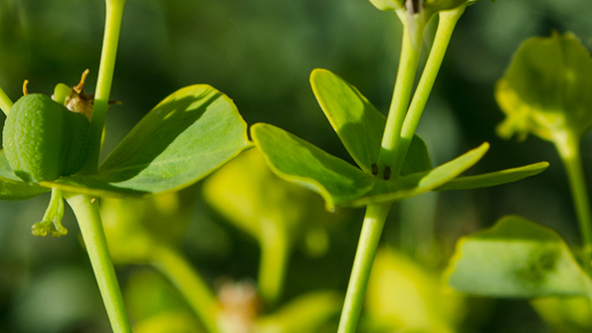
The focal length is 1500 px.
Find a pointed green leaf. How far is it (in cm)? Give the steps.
Position in the image: (169, 146)
Endpoints: (45, 184), (239, 112)
Size in pixels = sqrt((239 - 45)^2 + (184 - 112)^2) = 207 px
Physical size ≈ 1.1 cm
Depth = focal length * physical size / size in pixels = 1500 * 1.1 / 207 = 8.0 cm
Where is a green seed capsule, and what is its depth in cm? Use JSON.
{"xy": [45, 138], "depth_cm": 7.8}
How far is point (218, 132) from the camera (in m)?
0.08
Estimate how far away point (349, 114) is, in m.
0.08
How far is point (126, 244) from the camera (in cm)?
11.4
